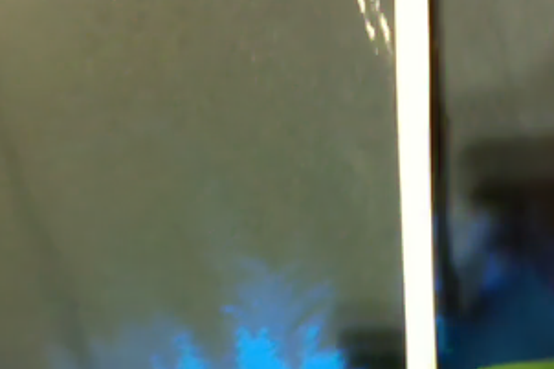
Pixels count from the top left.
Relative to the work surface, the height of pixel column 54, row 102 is 0 millimetres.
